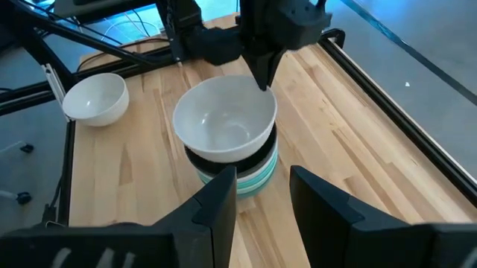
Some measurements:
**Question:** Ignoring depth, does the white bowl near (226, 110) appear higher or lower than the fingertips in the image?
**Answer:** The white bowl near (226, 110) is higher in the image.

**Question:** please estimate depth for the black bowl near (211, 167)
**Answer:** I'd say 345 mm.

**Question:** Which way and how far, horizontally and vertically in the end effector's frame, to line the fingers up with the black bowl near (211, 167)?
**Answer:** To center the black bowl near (211, 167) on the tool axis, the gripper moves 56 mm left and 109 mm down.

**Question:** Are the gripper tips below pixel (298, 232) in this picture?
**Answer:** Nope.

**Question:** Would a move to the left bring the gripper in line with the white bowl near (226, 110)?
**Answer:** yep

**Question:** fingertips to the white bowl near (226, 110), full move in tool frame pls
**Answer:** Shift 38 mm left, 46 mm down and 287 mm forward.

